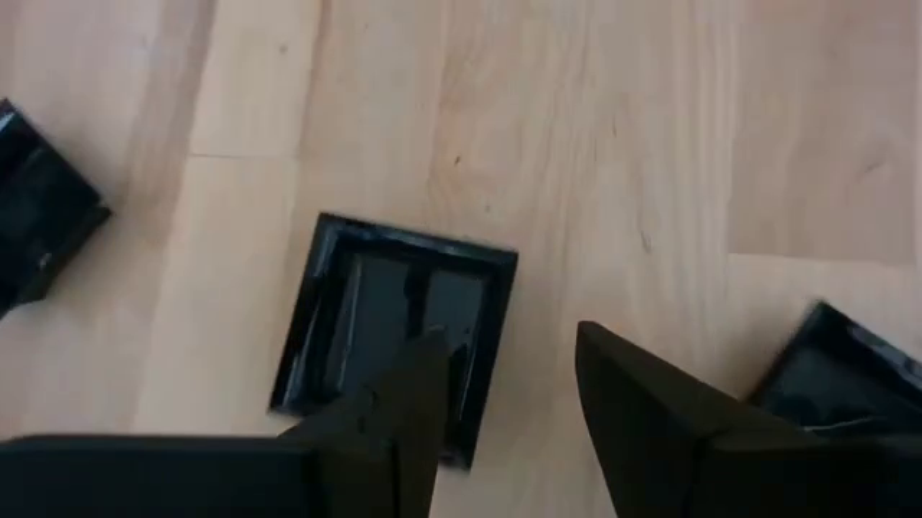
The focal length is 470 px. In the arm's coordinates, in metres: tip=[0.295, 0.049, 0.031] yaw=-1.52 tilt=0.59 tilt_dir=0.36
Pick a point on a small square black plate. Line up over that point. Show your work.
Small square black plate: at (398, 282)
Going straight down, the gripper lands at: (518, 343)
Error right in the image ≈ -0.036 m
Error up in the image ≈ 0.018 m
Image right, in the arm's axes = (cos(yaw), sin(yaw)) = (cos(-1.52), sin(-1.52)) = (0.051, -0.999)
Image up, in the arm's axes = (-sin(yaw), cos(yaw)) = (0.999, 0.051)
Move = error right * image right + error up * image up = -0.036 * (0.051, -0.999) + 0.018 * (0.999, 0.051) = (0.016, 0.037) m
Goal = tip + move = (0.295, 0.049) + (0.016, 0.037) = (0.311, 0.086) m
Length of the move = sqrt(0.016^2 + 0.037^2) = 0.040 m
Lined up to begin with (within 0.02 m)? 0.040 >= 0.02, so no
